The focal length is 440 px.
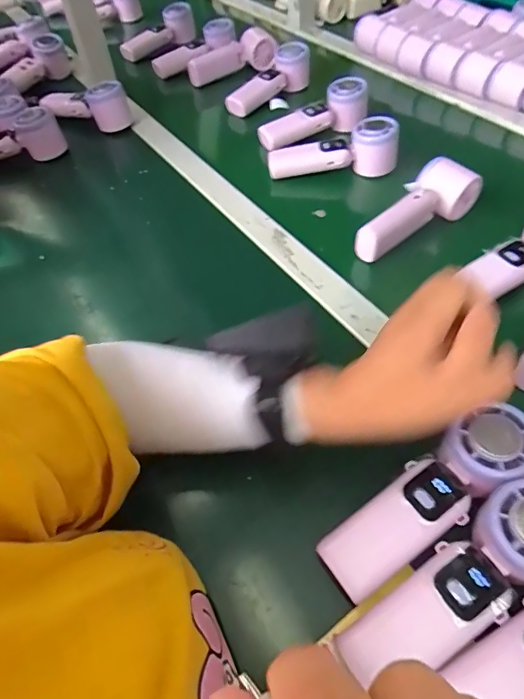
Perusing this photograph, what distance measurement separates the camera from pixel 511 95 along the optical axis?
64.5cm

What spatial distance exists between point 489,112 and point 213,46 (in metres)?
0.474

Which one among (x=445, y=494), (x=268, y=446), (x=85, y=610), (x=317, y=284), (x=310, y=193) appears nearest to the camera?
(x=85, y=610)

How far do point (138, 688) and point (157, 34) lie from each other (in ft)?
3.189

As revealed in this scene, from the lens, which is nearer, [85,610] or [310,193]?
[85,610]

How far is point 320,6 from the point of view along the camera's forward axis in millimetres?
850

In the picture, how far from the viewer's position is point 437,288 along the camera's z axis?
268mm

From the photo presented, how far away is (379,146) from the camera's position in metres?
0.545

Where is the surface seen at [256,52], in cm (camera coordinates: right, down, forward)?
(-0.9, -50.2, 74.1)

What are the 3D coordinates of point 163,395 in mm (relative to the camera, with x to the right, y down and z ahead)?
(-72, 34, 322)

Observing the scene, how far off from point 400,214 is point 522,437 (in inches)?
10.57

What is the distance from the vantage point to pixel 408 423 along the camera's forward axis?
25.9 centimetres

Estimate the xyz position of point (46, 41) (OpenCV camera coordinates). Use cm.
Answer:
(-38.3, -54.8, 77.9)

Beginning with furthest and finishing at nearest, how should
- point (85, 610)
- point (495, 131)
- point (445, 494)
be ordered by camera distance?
1. point (495, 131)
2. point (445, 494)
3. point (85, 610)

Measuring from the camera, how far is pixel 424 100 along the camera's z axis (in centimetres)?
73.1

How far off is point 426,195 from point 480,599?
1.277 ft

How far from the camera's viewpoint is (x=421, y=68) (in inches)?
27.87

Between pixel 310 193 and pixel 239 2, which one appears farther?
pixel 239 2

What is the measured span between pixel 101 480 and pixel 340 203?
0.499 meters

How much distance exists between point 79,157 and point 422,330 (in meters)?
0.648

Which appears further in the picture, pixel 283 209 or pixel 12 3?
pixel 12 3

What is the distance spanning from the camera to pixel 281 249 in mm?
498

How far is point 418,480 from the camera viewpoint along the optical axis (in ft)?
0.980
